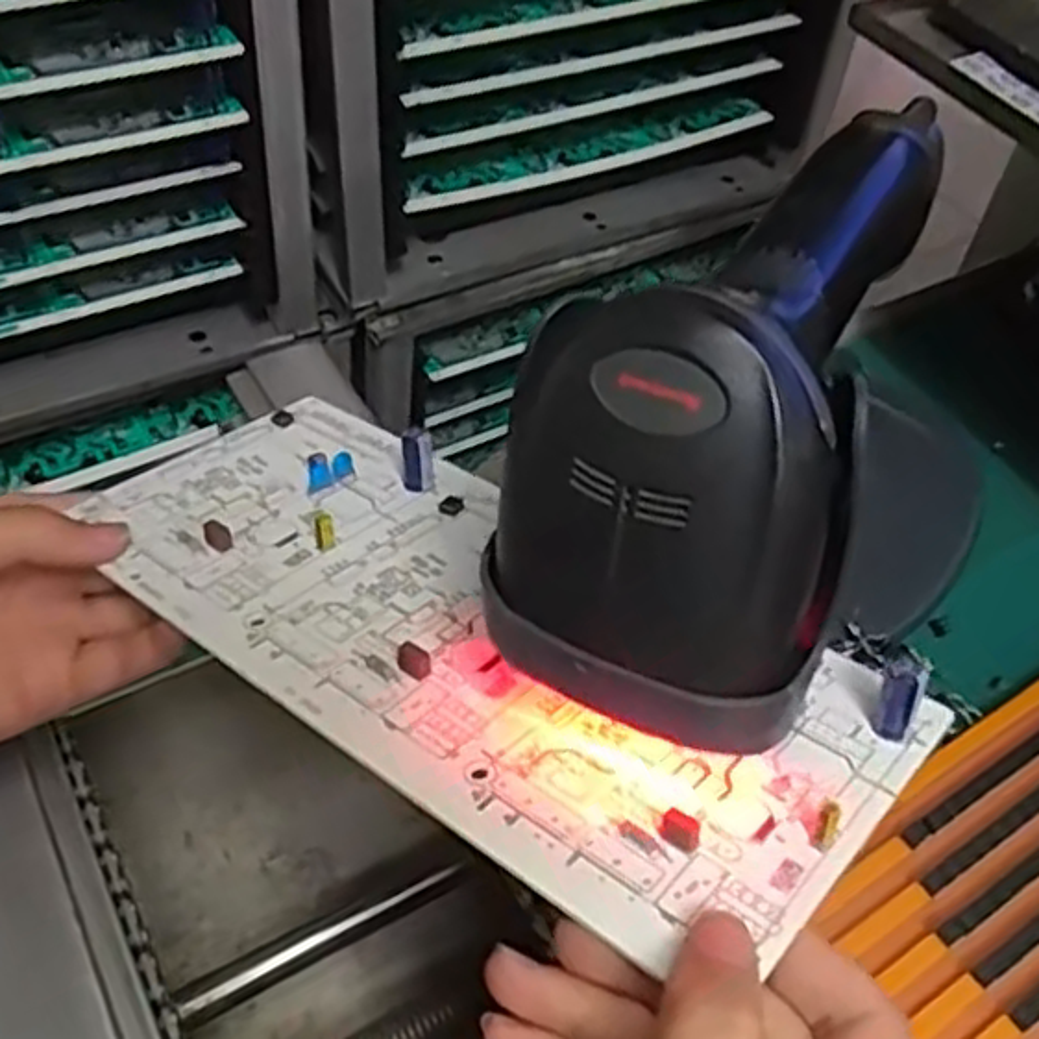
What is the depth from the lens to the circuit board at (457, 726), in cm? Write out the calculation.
Edges: (111, 486), (837, 877)
Actual span across the line of sight ≈ 23.6 cm
Span in the image = √((837 - 111)² + (877 - 486)²) = 825 px
Focal length ≈ 1090 px
Depth = focal length × actual span / span in the image = 1090 × 23.6 / 825 = 31.2 cm
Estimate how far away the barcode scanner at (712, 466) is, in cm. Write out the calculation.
Edges: (864, 112), (703, 750)
Actual span across the line of sight ≈ 14.5 cm
Span in the image = √((864 - 703)² + (750 - 112)²) = 658 px
Depth = focal length × actual span / span in the image = 1090 × 14.5 / 658 = 24.0 cm
